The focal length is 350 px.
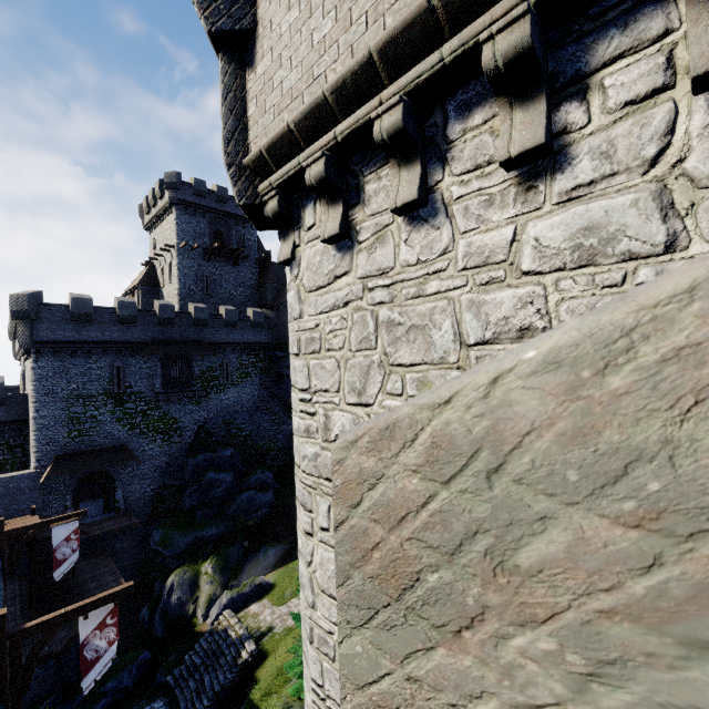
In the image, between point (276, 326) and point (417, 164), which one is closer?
point (417, 164)

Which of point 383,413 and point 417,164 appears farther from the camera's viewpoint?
point 417,164

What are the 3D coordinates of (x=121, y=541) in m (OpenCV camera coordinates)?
(-19.03, 15.23, 28.92)

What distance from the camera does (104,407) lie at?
28672mm

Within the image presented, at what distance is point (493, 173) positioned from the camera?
8.87 feet

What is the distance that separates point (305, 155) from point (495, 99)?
2004 mm

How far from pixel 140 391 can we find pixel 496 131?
1351 inches

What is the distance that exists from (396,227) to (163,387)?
34.0m

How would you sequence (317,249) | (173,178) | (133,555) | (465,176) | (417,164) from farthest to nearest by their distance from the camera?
(173,178)
(133,555)
(317,249)
(417,164)
(465,176)

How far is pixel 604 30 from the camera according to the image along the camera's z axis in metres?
2.20

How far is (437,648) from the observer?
70 cm

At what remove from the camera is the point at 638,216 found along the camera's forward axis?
2.09m

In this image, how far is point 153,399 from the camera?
31172 millimetres

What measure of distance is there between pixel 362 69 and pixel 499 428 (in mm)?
3647

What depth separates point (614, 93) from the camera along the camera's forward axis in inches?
85.3

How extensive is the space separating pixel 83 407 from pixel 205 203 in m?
25.2

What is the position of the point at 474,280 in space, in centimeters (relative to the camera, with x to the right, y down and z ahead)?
(96, -59, 283)

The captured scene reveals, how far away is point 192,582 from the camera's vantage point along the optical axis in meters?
25.6

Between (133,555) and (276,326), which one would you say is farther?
(276,326)

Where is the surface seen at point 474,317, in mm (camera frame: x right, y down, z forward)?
(961, -297, 2834)

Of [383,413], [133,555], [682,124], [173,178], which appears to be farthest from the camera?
[173,178]

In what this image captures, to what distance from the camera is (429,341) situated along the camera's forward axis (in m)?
3.14

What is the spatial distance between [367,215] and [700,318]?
351 centimetres
